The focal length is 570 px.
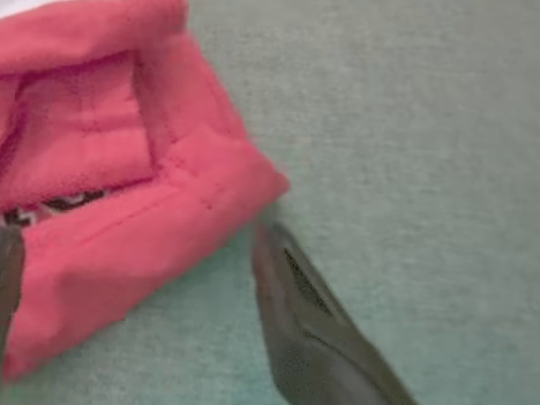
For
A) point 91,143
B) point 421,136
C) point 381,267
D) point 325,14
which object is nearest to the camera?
point 91,143

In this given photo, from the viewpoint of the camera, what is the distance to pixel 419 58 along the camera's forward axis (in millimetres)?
209

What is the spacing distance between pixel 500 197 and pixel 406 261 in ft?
0.120

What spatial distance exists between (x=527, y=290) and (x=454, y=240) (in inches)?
0.79

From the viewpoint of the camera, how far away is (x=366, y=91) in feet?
0.648

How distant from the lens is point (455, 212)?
0.579 feet

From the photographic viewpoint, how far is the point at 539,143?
195 mm

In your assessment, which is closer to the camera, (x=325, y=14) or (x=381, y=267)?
(x=381, y=267)

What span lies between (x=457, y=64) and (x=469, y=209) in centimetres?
5.8

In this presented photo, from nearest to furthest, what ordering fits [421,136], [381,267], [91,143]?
1. [91,143]
2. [381,267]
3. [421,136]

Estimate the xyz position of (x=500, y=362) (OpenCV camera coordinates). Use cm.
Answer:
(5.2, 3.7, 15.6)

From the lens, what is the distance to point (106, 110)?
0.462 ft

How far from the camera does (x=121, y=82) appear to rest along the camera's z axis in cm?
14.4

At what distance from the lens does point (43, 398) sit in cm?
13.2

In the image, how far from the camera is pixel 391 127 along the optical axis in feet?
0.624

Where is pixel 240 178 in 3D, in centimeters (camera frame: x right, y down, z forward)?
(-0.7, -0.6, 13.8)

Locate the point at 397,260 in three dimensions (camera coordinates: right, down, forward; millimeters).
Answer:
(32, 15, 166)

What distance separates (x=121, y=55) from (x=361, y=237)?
0.081 meters

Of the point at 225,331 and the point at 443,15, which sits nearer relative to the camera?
the point at 225,331

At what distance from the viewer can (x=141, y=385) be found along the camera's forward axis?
0.138 meters

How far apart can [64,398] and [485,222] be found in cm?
12.0

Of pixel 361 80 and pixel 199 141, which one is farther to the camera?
pixel 361 80
